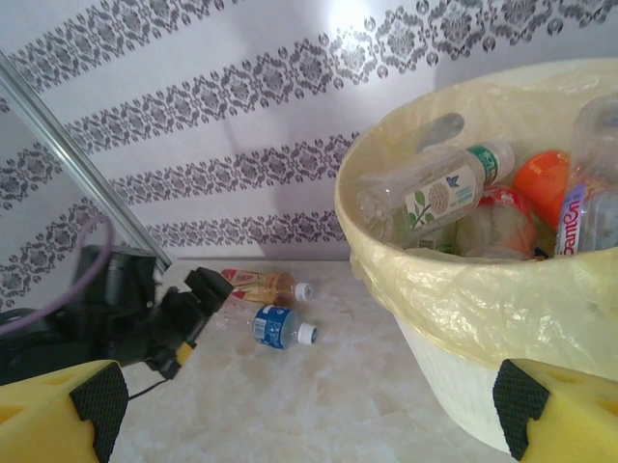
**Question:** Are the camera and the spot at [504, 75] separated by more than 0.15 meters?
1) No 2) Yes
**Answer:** 2

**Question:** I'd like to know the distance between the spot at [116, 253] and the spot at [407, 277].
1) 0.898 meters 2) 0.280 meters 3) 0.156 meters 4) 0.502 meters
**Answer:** 2

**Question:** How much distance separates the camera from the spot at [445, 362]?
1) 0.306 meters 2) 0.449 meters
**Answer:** 1

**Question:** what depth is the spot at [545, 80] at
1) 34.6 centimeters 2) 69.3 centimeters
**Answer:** 1

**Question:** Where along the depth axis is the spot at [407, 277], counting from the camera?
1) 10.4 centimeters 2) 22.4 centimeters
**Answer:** 2

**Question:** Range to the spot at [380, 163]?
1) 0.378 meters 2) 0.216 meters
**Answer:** 1

